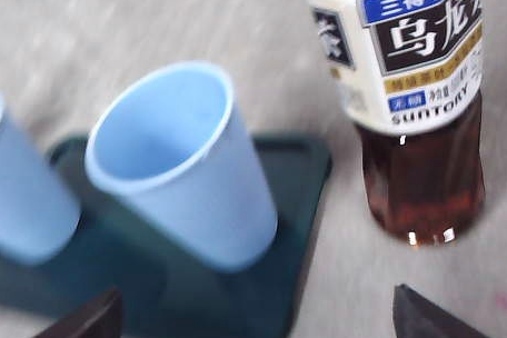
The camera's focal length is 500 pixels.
Shifting the gripper to the camera's left: is that moving closer to the blue cup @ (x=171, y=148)?
Answer: yes
If this photo were flipped top-to-bottom, on which side would the blue cup appear, right or left?
Answer: left
